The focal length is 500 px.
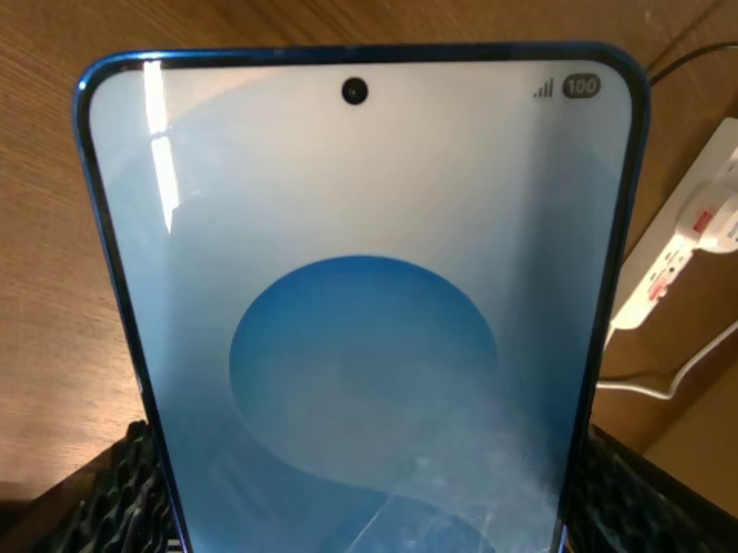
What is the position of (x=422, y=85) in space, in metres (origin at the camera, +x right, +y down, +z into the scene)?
(0.007, -0.024, 0.064)

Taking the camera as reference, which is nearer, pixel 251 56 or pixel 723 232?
pixel 251 56

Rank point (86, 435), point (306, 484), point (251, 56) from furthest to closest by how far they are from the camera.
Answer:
point (86, 435), point (306, 484), point (251, 56)

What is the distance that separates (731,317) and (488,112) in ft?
2.47

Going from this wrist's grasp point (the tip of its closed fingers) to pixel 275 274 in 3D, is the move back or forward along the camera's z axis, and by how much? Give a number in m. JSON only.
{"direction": "back", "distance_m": 0.021}

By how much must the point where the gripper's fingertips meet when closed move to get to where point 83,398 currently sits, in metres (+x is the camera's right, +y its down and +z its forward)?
(-0.167, 0.038, 0.197)

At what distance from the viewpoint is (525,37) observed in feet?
0.97

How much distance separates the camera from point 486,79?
6.3 cm

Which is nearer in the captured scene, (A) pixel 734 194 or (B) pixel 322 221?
(B) pixel 322 221

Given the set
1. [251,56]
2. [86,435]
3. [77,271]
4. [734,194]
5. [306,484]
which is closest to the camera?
[251,56]

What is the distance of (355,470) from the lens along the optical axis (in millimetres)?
87

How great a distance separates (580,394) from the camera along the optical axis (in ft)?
0.26

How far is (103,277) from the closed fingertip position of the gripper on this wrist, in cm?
21.7

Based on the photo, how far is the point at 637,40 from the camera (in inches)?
13.06

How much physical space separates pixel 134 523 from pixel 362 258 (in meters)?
0.06

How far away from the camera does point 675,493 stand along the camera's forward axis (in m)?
0.07

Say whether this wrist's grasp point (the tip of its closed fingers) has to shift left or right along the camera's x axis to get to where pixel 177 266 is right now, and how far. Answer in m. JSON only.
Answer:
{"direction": "left", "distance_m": 0.028}

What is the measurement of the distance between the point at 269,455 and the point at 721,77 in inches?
18.29

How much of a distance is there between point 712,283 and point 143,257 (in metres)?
0.67

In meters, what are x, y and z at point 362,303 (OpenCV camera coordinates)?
(-0.001, 0.004, 0.076)

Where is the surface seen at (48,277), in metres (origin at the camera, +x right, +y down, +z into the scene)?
(-0.159, 0.000, 0.247)

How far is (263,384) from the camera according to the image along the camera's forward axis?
0.08m

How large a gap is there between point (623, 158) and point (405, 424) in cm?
5.2

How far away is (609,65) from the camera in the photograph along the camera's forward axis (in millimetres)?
62

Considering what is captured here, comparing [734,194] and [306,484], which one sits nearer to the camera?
[306,484]

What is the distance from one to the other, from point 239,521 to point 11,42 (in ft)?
0.68

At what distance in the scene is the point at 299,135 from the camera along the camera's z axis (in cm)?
6.6
